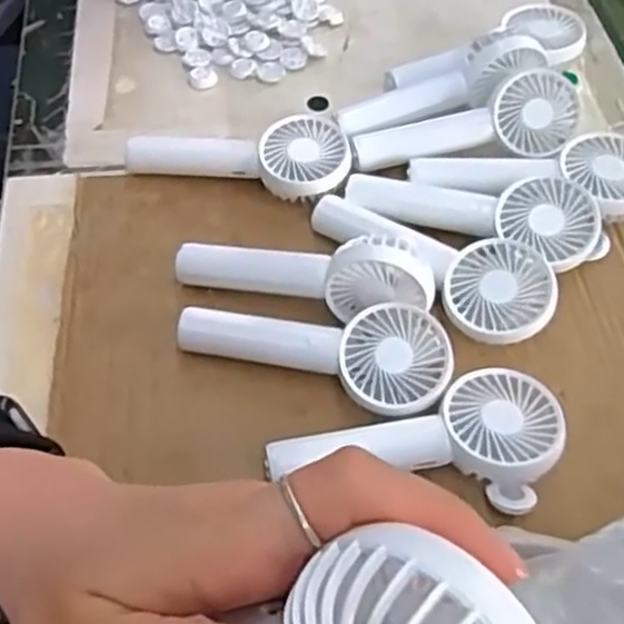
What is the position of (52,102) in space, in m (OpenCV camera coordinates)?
(-0.189, -0.152, 0.568)

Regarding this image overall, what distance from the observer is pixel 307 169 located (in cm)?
50.4

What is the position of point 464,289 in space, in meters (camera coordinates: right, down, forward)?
(0.083, -0.013, 0.466)

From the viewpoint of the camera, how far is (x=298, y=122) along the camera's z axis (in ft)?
1.72

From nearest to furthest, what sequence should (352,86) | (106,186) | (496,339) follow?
(496,339), (106,186), (352,86)

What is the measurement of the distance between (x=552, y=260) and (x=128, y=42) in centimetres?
35.4

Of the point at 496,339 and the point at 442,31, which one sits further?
the point at 442,31

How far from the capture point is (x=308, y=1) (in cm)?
62.7

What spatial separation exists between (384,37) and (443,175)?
162mm

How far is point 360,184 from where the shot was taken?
1.686 ft

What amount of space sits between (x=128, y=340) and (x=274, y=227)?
12.0 centimetres

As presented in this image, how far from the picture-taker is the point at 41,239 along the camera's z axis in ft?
1.65

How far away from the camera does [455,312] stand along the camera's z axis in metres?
0.46

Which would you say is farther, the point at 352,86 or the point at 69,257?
the point at 352,86

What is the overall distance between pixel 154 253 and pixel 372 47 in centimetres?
24.8

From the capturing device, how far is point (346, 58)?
0.61 m

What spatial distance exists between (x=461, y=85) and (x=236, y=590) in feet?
1.41

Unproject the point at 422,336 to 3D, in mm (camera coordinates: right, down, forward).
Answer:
(56, 12, 438)

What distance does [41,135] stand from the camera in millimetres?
551

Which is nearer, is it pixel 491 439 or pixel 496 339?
pixel 491 439

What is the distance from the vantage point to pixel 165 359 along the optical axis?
0.46m

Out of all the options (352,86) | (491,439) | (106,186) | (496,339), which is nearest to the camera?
(491,439)

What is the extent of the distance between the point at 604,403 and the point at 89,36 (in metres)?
0.45
